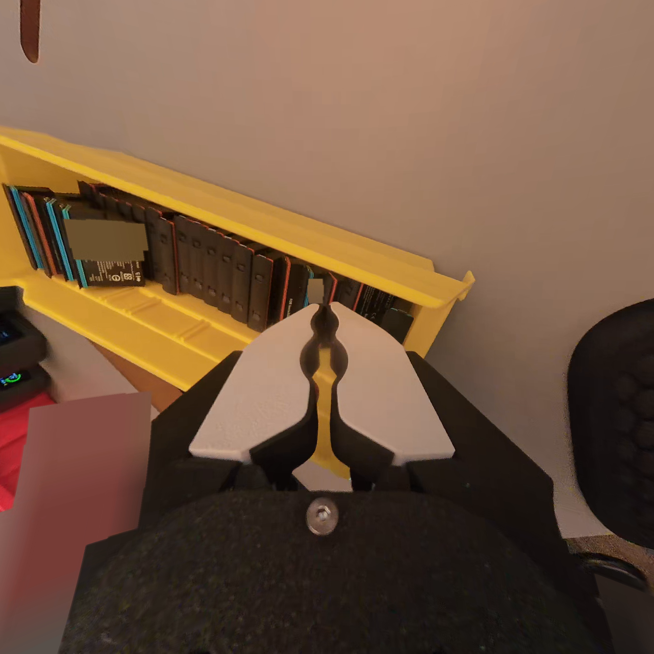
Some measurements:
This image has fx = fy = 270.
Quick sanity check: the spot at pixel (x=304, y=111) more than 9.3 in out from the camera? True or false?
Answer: false
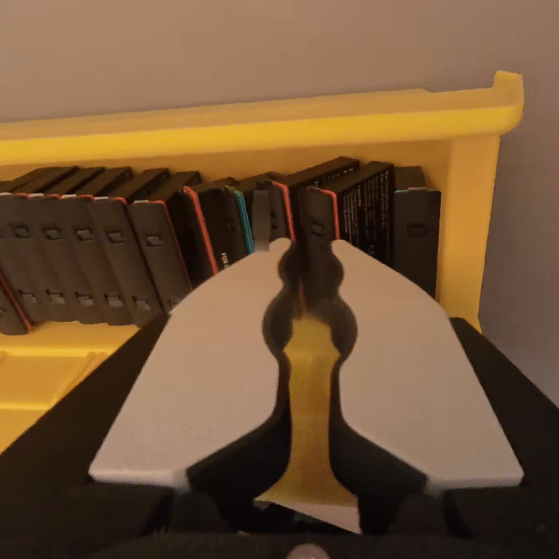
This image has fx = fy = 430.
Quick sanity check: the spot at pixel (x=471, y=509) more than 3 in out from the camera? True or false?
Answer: false
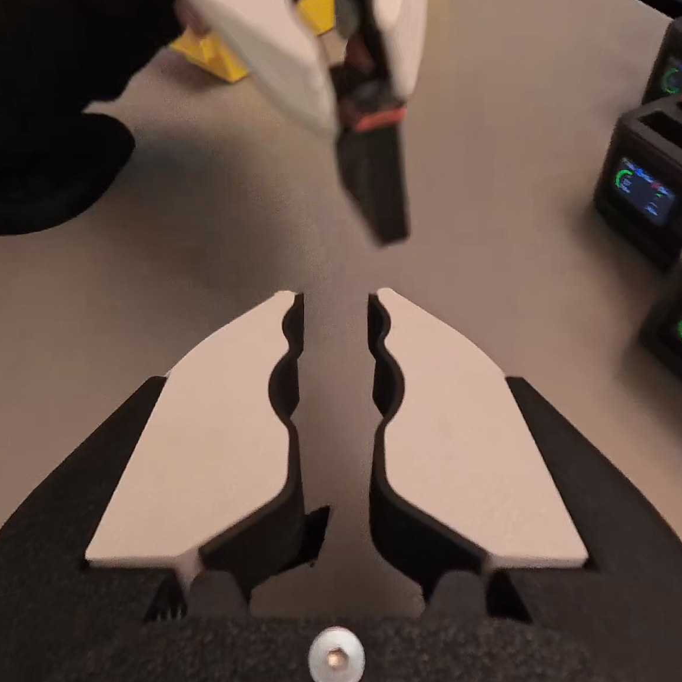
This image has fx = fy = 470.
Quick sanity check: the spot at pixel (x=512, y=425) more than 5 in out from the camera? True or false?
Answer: false
